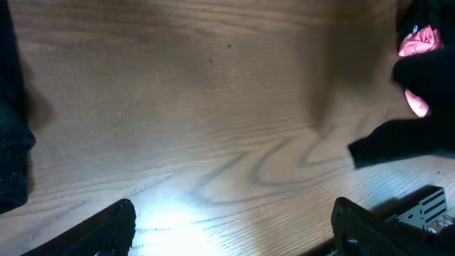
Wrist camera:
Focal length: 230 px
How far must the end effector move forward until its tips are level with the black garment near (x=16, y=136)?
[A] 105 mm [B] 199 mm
A

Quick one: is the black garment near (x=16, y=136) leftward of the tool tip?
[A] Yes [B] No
A

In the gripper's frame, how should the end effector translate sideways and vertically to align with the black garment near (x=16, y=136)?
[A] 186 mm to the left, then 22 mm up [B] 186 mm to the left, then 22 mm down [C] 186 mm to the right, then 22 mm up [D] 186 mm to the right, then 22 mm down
B

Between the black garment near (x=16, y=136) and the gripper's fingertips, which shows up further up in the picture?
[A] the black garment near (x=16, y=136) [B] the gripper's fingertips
A

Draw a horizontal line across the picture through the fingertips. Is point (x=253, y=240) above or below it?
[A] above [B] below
B

